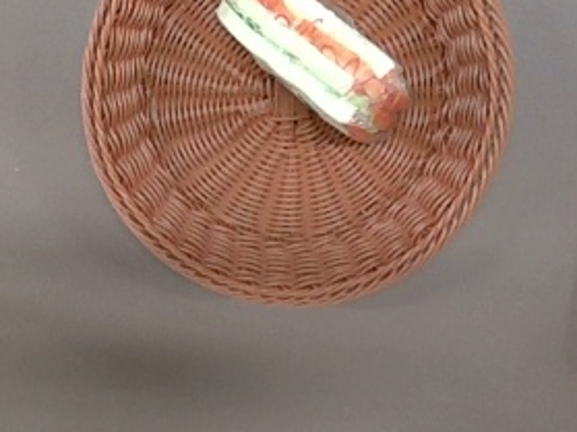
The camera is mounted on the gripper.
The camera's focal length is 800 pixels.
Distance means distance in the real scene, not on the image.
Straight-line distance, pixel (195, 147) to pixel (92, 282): 14.1 centimeters.
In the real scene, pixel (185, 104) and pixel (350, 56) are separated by 16.2 centimeters, point to point.
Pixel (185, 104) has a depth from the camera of 60.1 centimeters.
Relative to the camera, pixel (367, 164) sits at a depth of 60.9 centimeters.
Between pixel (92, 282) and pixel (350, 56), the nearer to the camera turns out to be pixel (350, 56).
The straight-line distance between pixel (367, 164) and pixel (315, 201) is 4.7 centimeters.
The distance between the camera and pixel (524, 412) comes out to 66.1 centimeters.
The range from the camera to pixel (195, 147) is 60.6 centimeters.
